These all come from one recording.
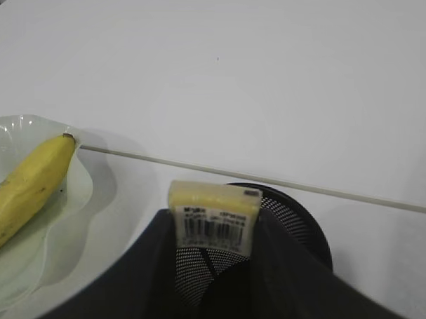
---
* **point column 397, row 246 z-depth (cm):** 24.8
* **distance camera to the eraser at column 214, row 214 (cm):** 11.2
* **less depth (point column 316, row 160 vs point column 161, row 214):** point column 161, row 214
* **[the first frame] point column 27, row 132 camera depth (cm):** 34.5
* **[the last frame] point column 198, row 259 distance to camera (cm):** 21.5
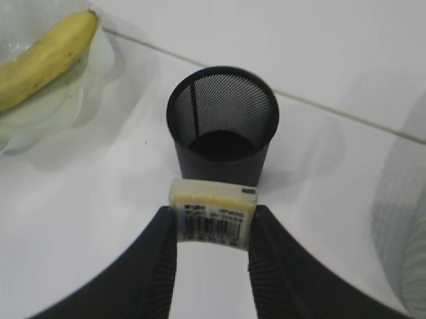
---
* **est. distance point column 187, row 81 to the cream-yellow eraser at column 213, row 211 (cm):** 16.0
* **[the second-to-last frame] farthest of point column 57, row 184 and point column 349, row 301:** point column 57, row 184
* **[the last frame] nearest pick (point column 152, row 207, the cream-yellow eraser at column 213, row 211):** cream-yellow eraser at column 213, row 211
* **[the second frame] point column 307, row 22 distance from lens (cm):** 42.0
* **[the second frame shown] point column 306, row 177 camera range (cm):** 32.4
